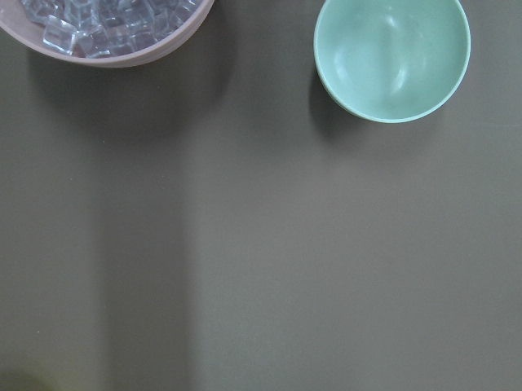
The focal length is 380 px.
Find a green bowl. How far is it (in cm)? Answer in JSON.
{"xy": [392, 57], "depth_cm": 37.1}
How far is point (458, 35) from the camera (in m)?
0.330
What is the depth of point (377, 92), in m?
0.373
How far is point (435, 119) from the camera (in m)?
0.382
